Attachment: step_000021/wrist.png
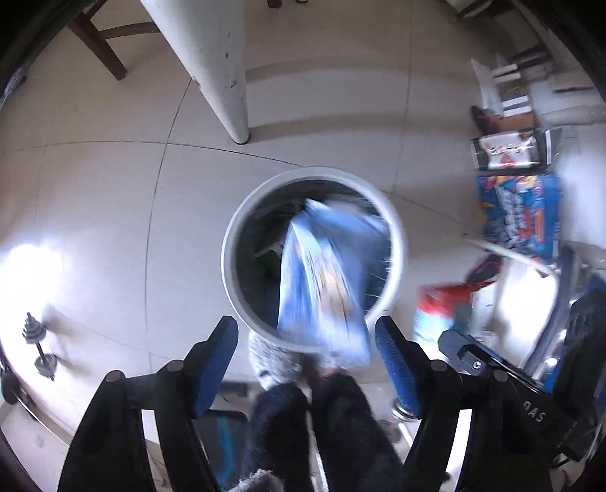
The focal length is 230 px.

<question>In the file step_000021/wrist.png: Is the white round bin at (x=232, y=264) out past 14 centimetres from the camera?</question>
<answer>yep</answer>
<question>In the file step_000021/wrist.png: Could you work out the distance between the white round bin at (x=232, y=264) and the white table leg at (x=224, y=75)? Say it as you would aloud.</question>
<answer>twenty-two centimetres</answer>
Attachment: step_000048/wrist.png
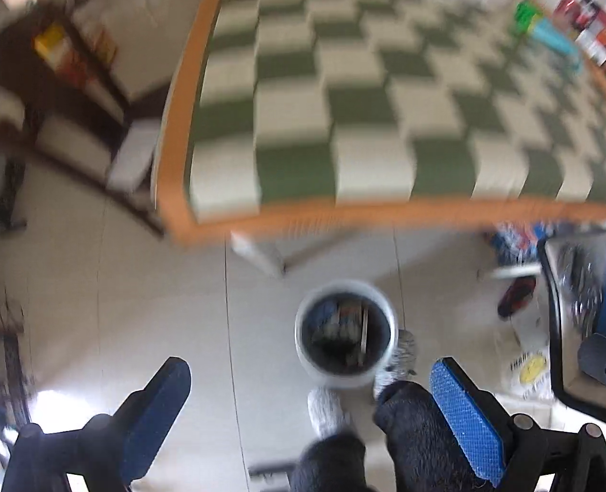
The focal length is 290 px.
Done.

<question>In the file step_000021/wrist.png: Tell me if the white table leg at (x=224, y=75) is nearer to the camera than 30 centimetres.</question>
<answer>yep</answer>
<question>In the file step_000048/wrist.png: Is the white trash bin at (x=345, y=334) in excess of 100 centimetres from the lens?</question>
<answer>nope</answer>
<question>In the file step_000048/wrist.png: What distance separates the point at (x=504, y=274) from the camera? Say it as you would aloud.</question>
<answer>seventy-six centimetres</answer>
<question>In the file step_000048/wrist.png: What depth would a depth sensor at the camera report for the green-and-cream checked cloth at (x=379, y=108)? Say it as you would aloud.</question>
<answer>twenty-seven centimetres</answer>
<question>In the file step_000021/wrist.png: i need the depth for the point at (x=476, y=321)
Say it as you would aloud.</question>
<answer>seventy-one centimetres</answer>
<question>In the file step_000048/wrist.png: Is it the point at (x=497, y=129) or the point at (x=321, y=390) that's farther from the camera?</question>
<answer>the point at (x=321, y=390)</answer>
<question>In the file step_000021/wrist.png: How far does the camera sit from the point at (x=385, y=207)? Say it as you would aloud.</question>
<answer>twenty-nine centimetres</answer>
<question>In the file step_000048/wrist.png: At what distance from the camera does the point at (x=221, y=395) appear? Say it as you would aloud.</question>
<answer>eighty-six centimetres</answer>
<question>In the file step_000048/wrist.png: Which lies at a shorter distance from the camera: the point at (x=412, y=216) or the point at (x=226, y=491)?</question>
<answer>the point at (x=412, y=216)</answer>
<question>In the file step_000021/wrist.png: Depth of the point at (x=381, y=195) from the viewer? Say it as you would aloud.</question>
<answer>twenty-eight centimetres</answer>
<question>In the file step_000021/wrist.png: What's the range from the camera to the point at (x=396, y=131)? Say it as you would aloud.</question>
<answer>fifty-three centimetres</answer>
